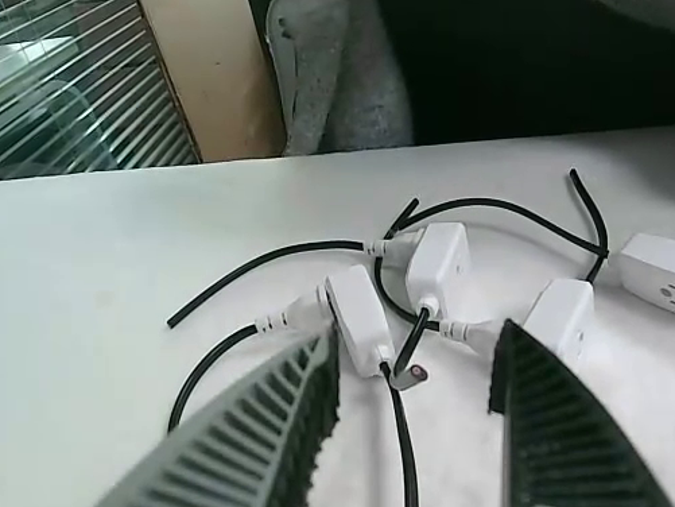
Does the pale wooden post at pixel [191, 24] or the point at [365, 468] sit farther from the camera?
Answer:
The pale wooden post at pixel [191, 24]
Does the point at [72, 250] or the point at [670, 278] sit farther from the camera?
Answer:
The point at [72, 250]
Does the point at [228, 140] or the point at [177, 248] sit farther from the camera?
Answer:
The point at [228, 140]
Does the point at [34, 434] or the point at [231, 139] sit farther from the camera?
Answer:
The point at [231, 139]
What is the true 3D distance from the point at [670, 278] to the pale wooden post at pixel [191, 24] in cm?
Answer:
~79.0 centimeters
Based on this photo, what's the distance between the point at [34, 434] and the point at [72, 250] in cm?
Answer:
~11.9 centimeters
